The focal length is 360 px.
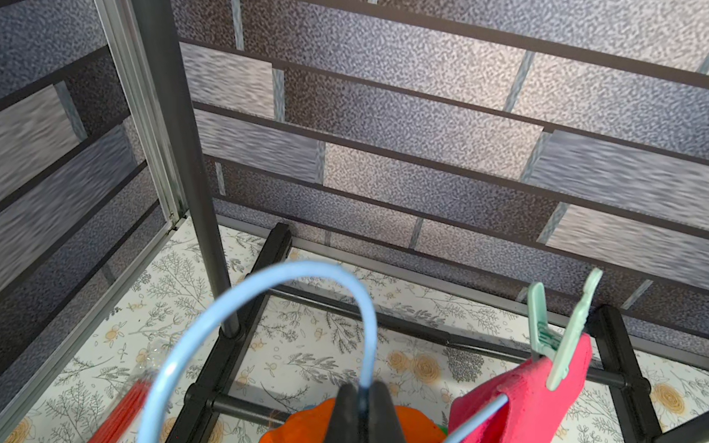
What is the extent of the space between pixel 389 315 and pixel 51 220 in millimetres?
473

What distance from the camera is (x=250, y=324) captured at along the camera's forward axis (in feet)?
1.698

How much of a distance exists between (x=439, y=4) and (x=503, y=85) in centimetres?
11.8

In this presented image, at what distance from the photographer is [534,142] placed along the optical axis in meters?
0.456

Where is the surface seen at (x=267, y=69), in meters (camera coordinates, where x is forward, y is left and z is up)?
(0.479, 0.118, 0.195)

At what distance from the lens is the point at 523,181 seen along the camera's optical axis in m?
0.497

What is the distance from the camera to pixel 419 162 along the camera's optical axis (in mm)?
518

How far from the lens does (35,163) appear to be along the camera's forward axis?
42.6cm

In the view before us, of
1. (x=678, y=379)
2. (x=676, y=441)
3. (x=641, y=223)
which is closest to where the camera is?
(x=676, y=441)

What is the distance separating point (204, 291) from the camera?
0.571m

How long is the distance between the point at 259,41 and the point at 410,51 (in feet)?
0.645

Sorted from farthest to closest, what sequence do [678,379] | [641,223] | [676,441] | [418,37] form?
[678,379] > [641,223] > [676,441] > [418,37]

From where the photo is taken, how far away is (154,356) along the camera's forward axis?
0.501 meters

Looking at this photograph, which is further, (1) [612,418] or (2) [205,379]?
(1) [612,418]

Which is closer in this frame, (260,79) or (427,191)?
(260,79)

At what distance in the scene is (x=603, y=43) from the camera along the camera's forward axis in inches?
14.48

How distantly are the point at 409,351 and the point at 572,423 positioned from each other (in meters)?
0.230

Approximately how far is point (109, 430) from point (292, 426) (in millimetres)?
236

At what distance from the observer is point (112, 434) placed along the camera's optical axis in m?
0.435

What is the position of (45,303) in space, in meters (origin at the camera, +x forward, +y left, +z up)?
(0.500, 0.417, -0.102)

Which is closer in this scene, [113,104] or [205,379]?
[205,379]

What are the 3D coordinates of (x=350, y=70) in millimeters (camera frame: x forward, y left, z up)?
(450, 4, 183)

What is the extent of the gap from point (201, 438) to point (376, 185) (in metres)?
0.376
